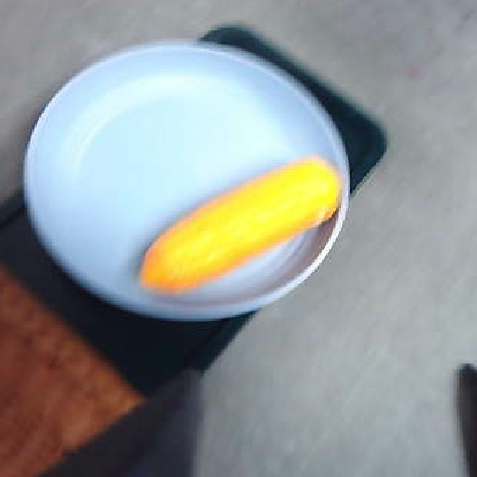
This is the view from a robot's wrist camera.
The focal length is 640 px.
If the blue plate at (138, 132) were pushed sideways toward the image's middle, would it go right or left?
right
Someone sees this photo reflected in a mirror. Which half, left or right, should they look at to find the part of the flat black tray at (355, 132)?
left
To move the blue plate at (138, 132) farther from the middle of the picture, which way would it have to go, right or left?
left
